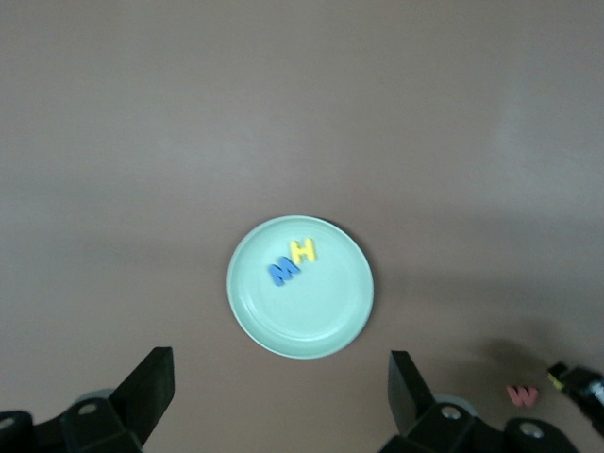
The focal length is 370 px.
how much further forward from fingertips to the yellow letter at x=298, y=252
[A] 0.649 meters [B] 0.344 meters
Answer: [B] 0.344 meters
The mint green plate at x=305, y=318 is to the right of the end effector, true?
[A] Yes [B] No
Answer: [A] Yes
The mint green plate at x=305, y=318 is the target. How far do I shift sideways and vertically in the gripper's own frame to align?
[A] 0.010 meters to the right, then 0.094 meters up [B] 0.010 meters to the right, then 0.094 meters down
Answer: [B] 0.010 meters to the right, then 0.094 meters down
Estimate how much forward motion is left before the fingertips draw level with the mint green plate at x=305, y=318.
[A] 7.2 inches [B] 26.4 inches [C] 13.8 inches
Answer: [C] 13.8 inches
